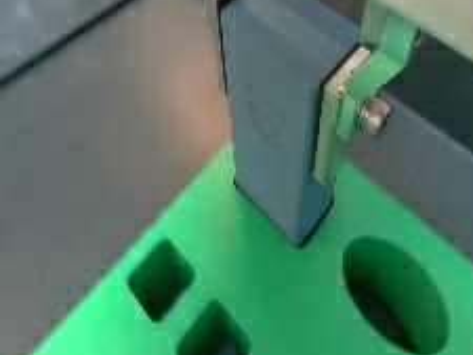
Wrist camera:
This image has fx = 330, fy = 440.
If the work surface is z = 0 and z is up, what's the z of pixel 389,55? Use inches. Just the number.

5.7

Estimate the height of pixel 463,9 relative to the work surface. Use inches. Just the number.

6.7

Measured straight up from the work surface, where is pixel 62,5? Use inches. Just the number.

0.8

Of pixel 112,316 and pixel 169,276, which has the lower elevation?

pixel 169,276

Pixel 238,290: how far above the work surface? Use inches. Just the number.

2.0

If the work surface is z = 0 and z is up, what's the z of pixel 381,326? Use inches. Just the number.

0.0

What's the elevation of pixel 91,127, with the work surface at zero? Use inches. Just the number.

0.0

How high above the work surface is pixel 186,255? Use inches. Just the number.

2.0

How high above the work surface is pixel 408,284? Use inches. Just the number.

1.3

